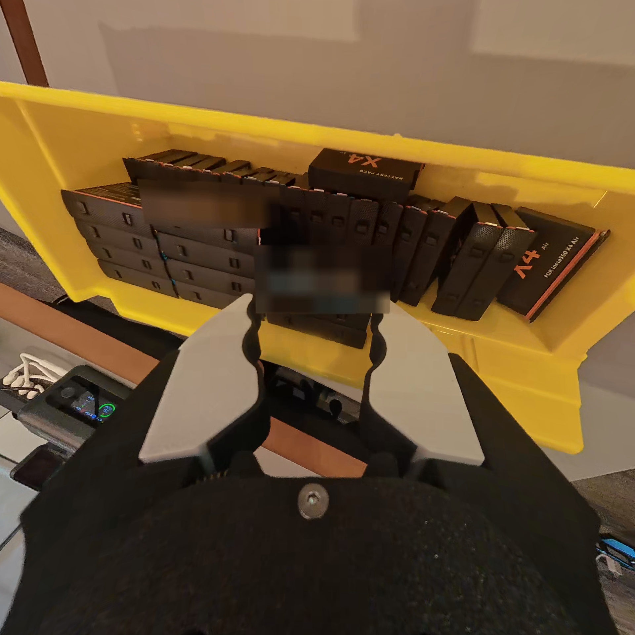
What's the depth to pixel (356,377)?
Depth: 13.4 cm.
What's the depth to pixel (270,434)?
Depth: 27.1 cm.
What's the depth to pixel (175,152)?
Depth: 18.0 cm.
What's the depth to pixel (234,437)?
Depth: 6.6 cm.
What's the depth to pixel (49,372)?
Depth: 29.8 cm.
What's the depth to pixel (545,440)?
Depth: 11.9 cm.
